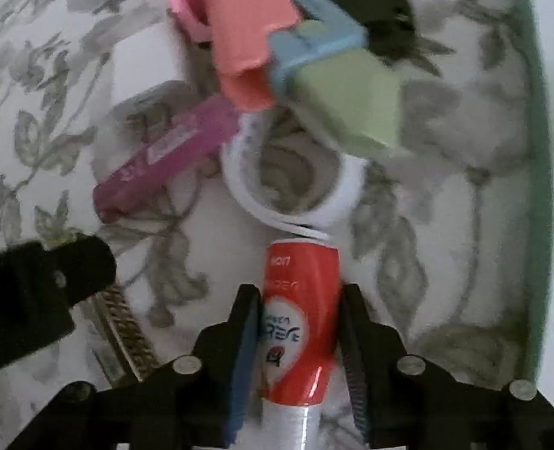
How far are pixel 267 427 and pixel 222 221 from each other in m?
0.081

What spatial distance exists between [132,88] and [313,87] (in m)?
0.093

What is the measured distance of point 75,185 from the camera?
0.581ft

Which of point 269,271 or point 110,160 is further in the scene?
point 110,160

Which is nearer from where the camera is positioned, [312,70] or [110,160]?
[312,70]

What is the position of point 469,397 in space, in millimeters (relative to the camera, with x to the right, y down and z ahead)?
(42, 39, 69)

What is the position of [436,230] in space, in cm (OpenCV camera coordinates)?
(5.8, 0.3, 12.7)

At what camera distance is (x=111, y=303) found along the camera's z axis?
14.5 centimetres

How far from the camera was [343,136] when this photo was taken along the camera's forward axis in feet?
0.310

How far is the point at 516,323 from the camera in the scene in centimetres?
11.0

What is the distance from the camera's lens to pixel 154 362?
0.138 metres

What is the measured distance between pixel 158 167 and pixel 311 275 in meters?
0.074

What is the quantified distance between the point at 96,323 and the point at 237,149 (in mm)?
101

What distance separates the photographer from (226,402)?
74mm

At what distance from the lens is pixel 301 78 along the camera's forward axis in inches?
4.02

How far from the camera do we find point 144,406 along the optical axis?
0.225 ft

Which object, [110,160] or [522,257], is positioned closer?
[522,257]
